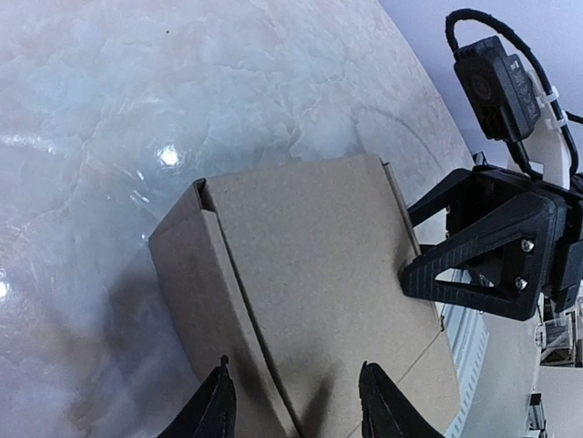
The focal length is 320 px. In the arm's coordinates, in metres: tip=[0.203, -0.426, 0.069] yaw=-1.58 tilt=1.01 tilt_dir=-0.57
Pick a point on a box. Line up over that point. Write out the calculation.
Box: pixel (278, 262)
Where the gripper would land: (296, 379)
Gap right in the image ≈ -0.005 m
Gap up in the image ≈ 0.038 m
Image right, in the arm's axes = (cos(yaw), sin(yaw)) = (cos(-1.58), sin(-1.58)) = (-0.009, -1.000)
Image up, in the arm's axes = (-sin(yaw), cos(yaw)) = (1.000, -0.009)
Move = gap right × image right + gap up × image up = -0.005 × (-0.009, -1.000) + 0.038 × (1.000, -0.009) = (0.038, 0.005) m
Goal = tip + move = (0.203, -0.426) + (0.038, 0.005) = (0.241, -0.421) m
Distance to move = √(0.038² + 0.005²) = 0.038 m
Lined up before the move (within 0.02 m)? 0.038 ≥ 0.02, so no
